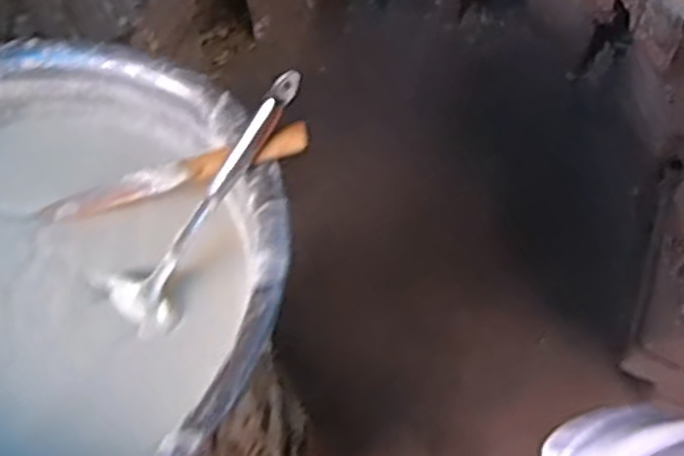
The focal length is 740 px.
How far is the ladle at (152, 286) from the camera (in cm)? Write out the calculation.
Opposite edges: (301, 76), (105, 296)
True size ≈ 29.8 cm
Size in the image = √((301 − 105)² + (296 − 76)²) = 295 px
Depth = focal length × true size / size in the image = 740 × 29.8 / 295 = 74.8 cm
